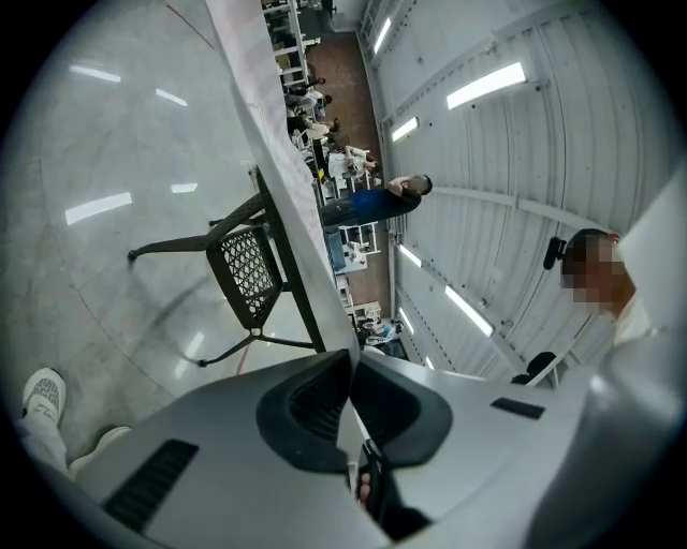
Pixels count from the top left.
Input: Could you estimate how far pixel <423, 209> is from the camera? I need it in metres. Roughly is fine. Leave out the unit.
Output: 2.6
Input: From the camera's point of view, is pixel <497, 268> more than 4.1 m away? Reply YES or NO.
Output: NO.
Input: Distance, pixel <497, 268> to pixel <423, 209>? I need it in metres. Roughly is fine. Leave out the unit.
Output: 1.5
